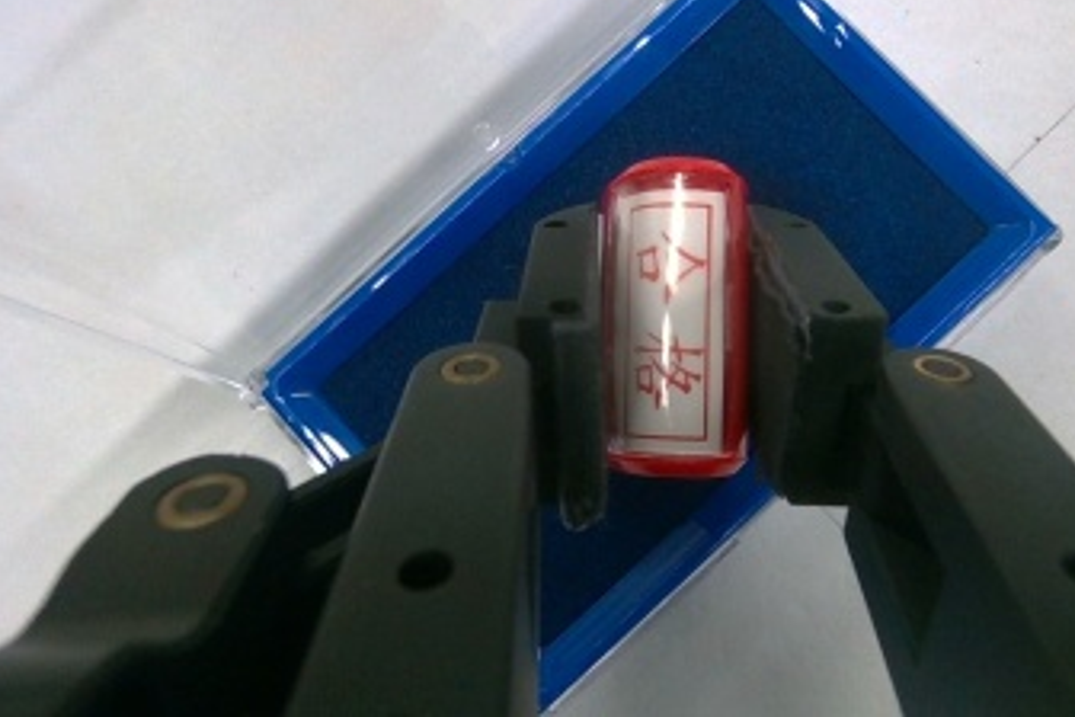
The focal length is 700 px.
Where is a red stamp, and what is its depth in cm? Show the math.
Position in the image: (673, 315)
Edge pixels: (675, 158), (675, 475)
Size in the image = 475 - 158 = 317 px
Real size ≈ 4.7 cm
Distance = focal length · real size / size in the image = 700 · 4.7 / 317 = 10.4 cm
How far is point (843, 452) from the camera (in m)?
0.089
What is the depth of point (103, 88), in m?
0.154
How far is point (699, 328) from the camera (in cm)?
10.2
